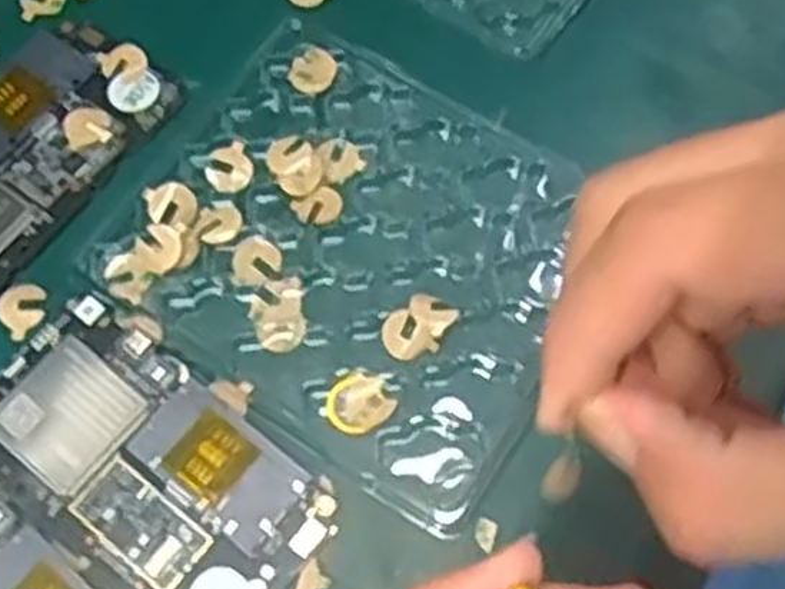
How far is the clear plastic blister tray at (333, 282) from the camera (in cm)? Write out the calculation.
Edge pixels: (143, 187), (516, 444)
Physical size ≈ 17.1 cm
Apparent size = √((516 − 143)² + (444 − 187)²) = 453 px
Focal length ≈ 1090 px
Distance = focal length × physical size / apparent size = 1090 × 17.1 / 453 = 41.1 cm
